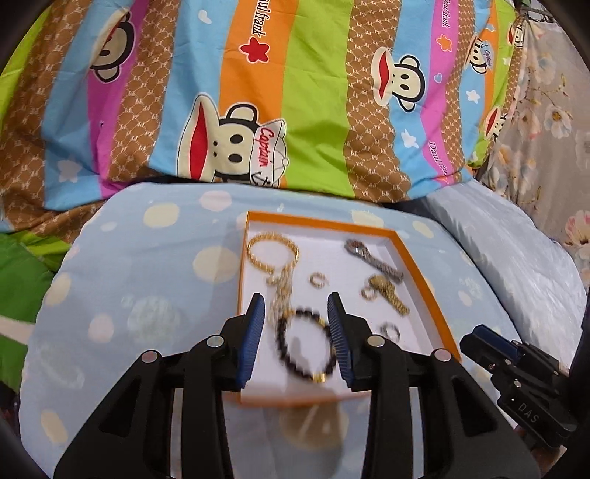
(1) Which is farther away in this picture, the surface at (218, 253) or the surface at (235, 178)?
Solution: the surface at (235, 178)
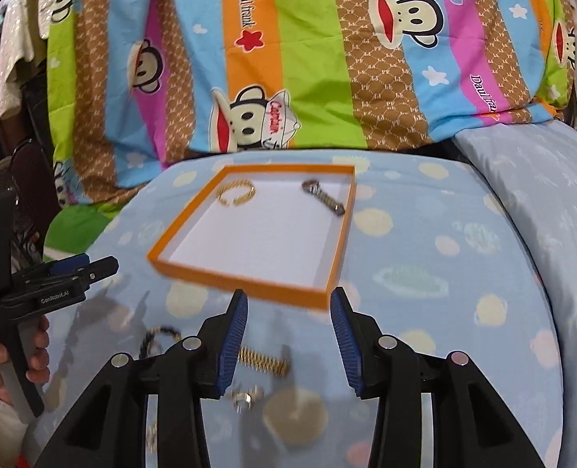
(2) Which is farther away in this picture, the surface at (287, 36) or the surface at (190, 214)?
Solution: the surface at (287, 36)
